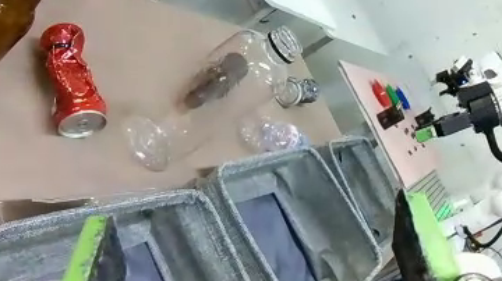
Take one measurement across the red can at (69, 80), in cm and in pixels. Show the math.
Actual span ≈ 4.6 cm
Endpoints: (50, 84), (93, 76)
Span in the image = √((93 − 50)² + (84 − 76)²) = 44 px
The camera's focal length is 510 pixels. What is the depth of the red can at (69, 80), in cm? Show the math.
Distance from the camera = focal length × actual span / span in the image = 510 × 4.6 / 44 = 53.3 cm
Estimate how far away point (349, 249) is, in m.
0.755
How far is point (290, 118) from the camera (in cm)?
103.0
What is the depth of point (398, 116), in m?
2.226
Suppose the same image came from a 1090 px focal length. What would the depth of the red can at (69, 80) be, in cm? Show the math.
Distance from the camera = focal length × actual span / span in the image = 1090 × 4.6 / 44 = 114.0 cm
